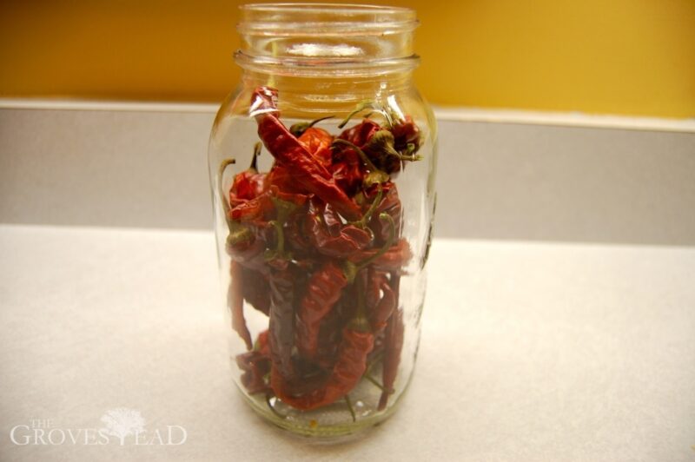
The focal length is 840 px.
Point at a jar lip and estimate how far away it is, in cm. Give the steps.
Position in the image: (326, 65)
Opposite edges: (237, 63), (416, 65)
Span in the image = √((416 - 237)² + (65 - 63)²) = 179 px
Physical span ≈ 7.4 cm
Distance from the camera = focal length · physical span / span in the image = 840 · 7.4 / 179 = 34.7 cm
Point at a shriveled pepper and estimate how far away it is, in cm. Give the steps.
Position in the image: (340, 369)
Opposite edges: (293, 406), (372, 333)
Span in the image = √((372 - 293)² + (406 - 333)²) = 108 px
Physical span ≈ 4.7 cm
Distance from the camera = focal length · physical span / span in the image = 840 · 4.7 / 108 = 36.6 cm
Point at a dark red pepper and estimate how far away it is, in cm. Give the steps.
Position in the image: (391, 346)
Opposite edges: (384, 407), (398, 275)
Span in the image = √((398 - 384)² + (407 - 275)²) = 133 px
Physical span ≈ 6.1 cm
Distance from the camera = focal length · physical span / span in the image = 840 · 6.1 / 133 = 38.5 cm
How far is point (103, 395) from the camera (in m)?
0.403
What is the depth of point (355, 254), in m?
0.345
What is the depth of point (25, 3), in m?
0.513
